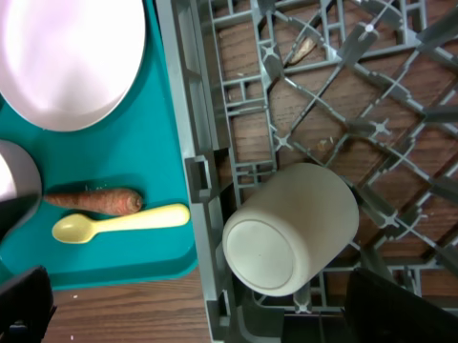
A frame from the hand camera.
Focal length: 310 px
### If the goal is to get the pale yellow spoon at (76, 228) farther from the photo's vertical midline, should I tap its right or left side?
Right

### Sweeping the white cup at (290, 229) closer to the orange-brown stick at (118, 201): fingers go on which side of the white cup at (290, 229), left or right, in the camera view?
Right

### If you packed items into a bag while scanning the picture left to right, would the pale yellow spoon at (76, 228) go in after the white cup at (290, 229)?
No

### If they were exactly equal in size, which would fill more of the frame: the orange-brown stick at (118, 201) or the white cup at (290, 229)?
The white cup

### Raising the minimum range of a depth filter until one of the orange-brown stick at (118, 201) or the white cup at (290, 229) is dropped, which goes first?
The white cup

